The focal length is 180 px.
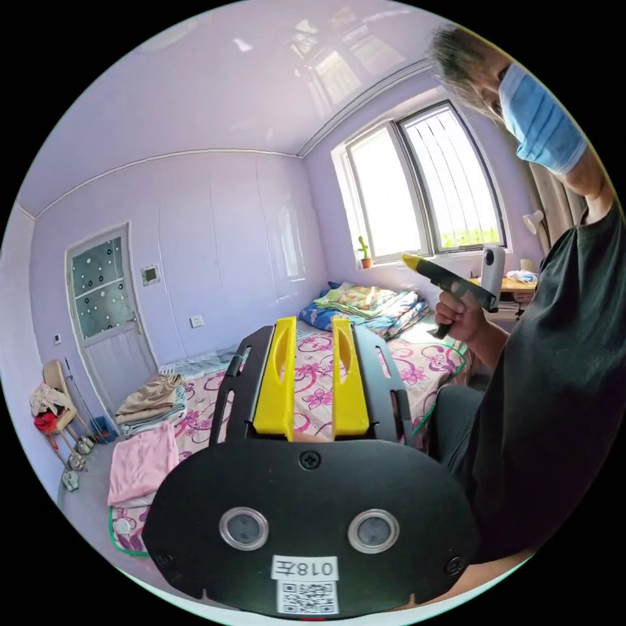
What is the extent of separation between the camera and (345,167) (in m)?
1.60

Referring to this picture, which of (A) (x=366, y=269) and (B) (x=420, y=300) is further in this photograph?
(A) (x=366, y=269)

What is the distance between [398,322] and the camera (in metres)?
1.18

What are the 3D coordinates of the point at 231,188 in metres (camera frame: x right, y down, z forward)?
(-0.918, -1.391, 1.551)

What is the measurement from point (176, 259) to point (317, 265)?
5.212ft

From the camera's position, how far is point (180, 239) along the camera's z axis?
139.0 centimetres

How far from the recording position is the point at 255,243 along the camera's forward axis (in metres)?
1.77

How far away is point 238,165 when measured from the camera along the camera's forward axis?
5.048ft

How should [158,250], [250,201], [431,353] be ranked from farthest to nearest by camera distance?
[250,201], [158,250], [431,353]

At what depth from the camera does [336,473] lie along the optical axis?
4.2 cm

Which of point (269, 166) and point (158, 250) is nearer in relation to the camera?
point (158, 250)

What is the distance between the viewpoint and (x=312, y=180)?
1.90 meters

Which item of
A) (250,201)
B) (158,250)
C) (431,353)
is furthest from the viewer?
(250,201)

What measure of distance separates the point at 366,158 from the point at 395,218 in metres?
0.73

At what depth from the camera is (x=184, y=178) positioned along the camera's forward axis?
127.7cm

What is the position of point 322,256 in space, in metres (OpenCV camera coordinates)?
(0.067, -0.764, 2.196)

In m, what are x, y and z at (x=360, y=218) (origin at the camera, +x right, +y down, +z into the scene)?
(0.453, -1.045, 1.718)

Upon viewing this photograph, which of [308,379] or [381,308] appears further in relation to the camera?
[381,308]

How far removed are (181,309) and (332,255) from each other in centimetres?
172.9

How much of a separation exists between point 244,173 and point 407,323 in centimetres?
226.6

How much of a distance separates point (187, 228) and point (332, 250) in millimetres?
1597

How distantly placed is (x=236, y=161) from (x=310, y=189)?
982mm

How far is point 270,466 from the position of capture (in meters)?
0.04
